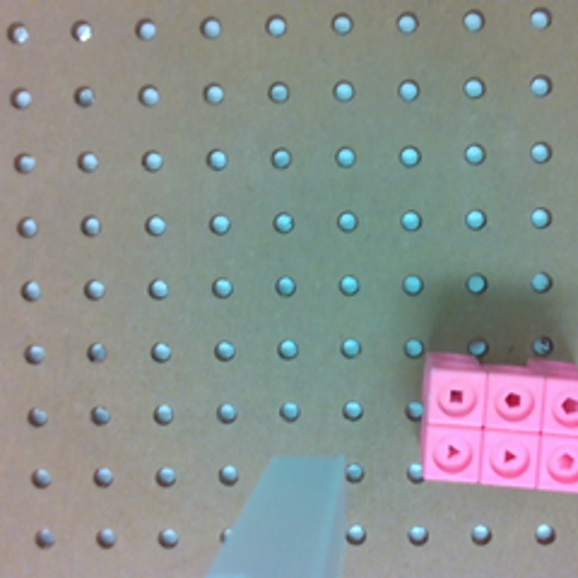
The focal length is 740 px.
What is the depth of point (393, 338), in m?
0.29
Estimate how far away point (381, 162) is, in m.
0.29
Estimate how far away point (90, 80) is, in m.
0.29
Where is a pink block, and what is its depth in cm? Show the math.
Pixel: (569, 458)
Opposite edges: (565, 489), (570, 439)
Apparent size = sqrt((570 - 565)^2 + (489 - 439)^2) = 50 px
Real size ≈ 1.8 cm
Depth = focal length * real size / apparent size = 740 * 1.8 / 50 = 26.6 cm
